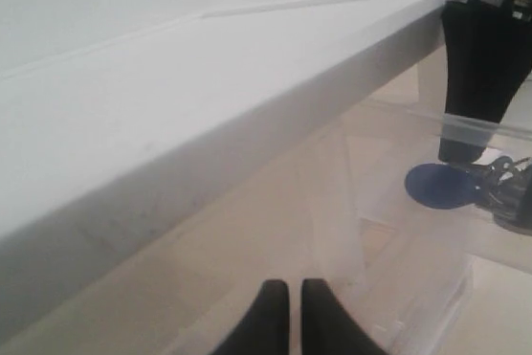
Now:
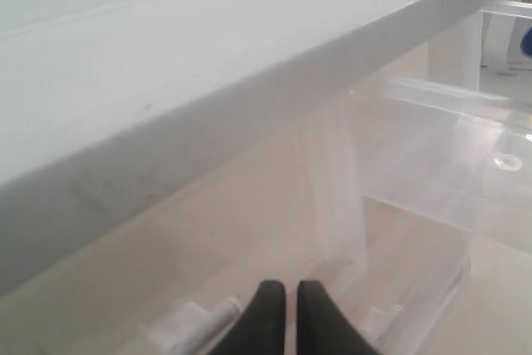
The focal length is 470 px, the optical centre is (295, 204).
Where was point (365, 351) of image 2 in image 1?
on the gripper
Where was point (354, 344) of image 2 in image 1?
on the gripper
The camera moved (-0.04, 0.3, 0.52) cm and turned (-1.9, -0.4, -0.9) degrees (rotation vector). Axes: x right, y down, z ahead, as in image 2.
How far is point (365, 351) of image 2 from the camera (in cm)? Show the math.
Match in image 1: it moves with the camera, so can't triangulate
Estimated depth ~ 7.9 cm
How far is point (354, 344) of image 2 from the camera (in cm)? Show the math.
Match in image 1: it moves with the camera, so can't triangulate
Estimated depth ~ 8.1 cm
